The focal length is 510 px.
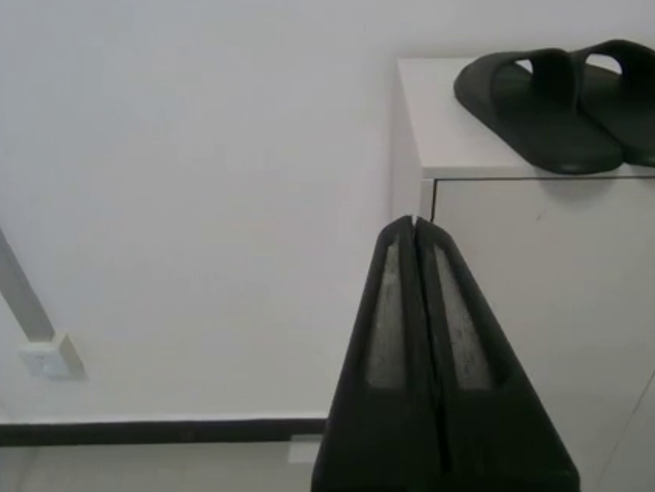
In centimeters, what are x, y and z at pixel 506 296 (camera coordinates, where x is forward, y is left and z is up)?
(44.7, -16.3, -4.6)

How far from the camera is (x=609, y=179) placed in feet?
1.23

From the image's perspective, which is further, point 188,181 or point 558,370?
point 188,181

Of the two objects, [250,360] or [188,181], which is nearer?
[188,181]

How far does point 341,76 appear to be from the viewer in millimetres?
641

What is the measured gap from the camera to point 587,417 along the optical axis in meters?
0.58

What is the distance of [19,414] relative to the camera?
1.05m

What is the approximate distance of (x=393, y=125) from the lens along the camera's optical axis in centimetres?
63.7

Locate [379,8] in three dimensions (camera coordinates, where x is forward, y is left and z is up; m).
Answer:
(0.599, -0.062, 0.284)

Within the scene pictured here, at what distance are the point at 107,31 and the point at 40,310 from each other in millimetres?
497

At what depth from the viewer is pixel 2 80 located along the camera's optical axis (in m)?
0.66

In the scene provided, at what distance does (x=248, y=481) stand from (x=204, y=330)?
0.35 meters

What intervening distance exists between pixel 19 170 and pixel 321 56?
1.477ft

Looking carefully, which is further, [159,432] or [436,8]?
[159,432]

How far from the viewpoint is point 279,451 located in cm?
105.7

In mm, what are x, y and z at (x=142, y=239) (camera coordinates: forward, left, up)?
(791, 282, 9)

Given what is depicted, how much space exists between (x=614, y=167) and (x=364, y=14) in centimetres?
36.9

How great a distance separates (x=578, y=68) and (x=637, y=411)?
0.41 meters

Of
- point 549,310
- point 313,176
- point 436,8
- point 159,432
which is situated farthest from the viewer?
point 159,432

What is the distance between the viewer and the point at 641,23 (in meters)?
0.60

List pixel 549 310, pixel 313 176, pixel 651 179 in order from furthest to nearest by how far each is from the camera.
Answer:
pixel 313 176
pixel 549 310
pixel 651 179

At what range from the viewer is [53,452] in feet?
3.55

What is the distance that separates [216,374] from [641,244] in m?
0.78
